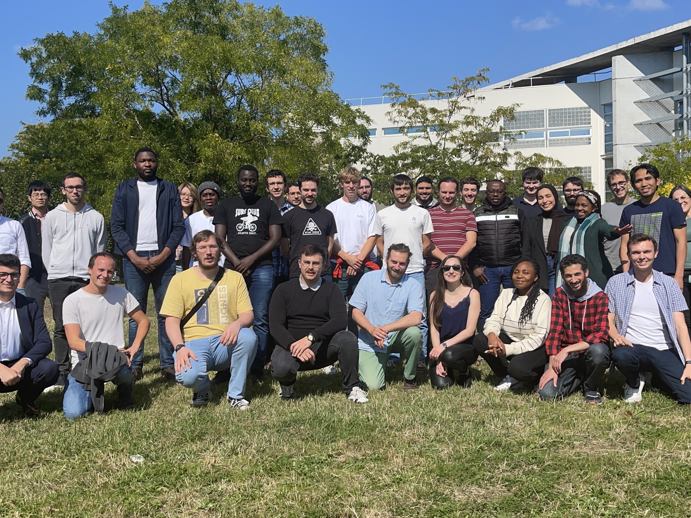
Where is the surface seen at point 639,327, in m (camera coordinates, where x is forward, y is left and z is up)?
(6.13, -2.63, -0.61)

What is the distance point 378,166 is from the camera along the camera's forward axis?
1525 inches

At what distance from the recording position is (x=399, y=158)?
35.5m

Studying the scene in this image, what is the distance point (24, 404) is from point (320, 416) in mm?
2558

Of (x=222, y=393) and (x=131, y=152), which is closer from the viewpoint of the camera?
(x=222, y=393)

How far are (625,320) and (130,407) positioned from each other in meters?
4.52

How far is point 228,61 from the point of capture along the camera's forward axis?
22419mm

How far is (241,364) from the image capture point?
610 centimetres

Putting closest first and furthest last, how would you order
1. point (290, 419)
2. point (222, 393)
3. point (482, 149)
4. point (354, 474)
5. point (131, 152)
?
point (354, 474)
point (290, 419)
point (222, 393)
point (131, 152)
point (482, 149)

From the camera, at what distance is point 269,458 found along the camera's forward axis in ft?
14.8

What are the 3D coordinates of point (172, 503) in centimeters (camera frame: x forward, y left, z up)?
(381, 97, -137)

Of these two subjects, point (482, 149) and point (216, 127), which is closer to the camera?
point (216, 127)

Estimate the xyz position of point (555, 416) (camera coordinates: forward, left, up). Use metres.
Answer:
(5.40, -1.66, -1.25)

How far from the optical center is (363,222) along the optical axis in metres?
8.18

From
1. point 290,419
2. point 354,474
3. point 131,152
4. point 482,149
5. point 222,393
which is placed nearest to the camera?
point 354,474

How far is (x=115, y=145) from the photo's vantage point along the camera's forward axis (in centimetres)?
2242

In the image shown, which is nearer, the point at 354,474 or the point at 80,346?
the point at 354,474

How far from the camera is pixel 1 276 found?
5.55 meters

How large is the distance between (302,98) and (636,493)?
66.2 ft

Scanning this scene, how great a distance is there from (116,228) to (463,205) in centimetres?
425

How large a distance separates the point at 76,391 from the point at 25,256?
6.36 ft

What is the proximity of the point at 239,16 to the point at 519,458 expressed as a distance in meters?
28.1

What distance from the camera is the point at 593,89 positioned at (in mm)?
54648
